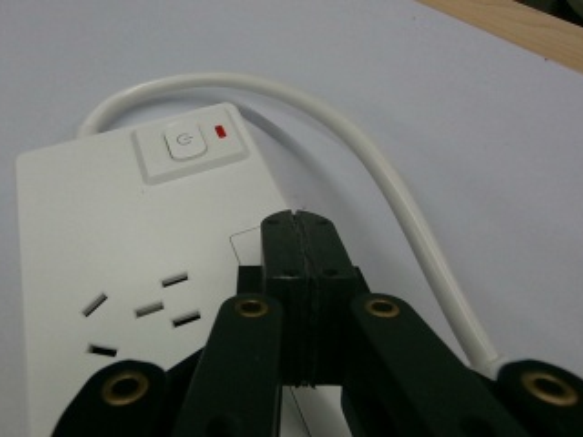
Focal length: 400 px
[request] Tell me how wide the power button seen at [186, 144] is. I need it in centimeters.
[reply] 1.2 centimeters.
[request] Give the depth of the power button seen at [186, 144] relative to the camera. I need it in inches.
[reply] 5.6 inches.
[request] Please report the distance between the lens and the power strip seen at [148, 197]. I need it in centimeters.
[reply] 13.2 centimeters.
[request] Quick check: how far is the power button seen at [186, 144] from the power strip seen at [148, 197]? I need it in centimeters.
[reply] 2.4 centimeters.
